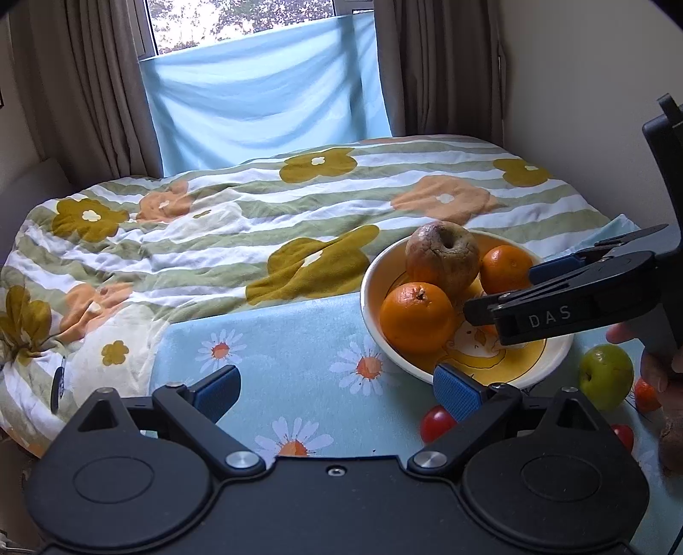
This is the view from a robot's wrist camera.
[request] How far does the camera sit from pixel (x=538, y=378)? No need to be exact. Reply in plain English.
[reply] Pixel (x=538, y=378) has a depth from the camera of 0.19 meters.
[request] Compare pixel (x=544, y=293) with pixel (x=330, y=193): which one is closer to the camera? Reply in plain English.
[reply] Comparing pixel (x=544, y=293) and pixel (x=330, y=193), the smaller distance from the camera belongs to pixel (x=544, y=293).
[request] how far away is pixel (x=551, y=505) from pixel (x=238, y=215)
No need to be exact. Reply in plain English.
[reply] As the crow flies, pixel (x=238, y=215) to pixel (x=551, y=505) is 0.93 meters.
[request] How far away from the viewer does pixel (x=238, y=215) sit? No need to be exact. Reply in plain English.
[reply] Pixel (x=238, y=215) is at a depth of 0.87 meters.
[request] Say the depth of pixel (x=551, y=505). No need to be exact. Reply in plain English.
[reply] Measured from the camera, pixel (x=551, y=505) is 0.04 meters away.
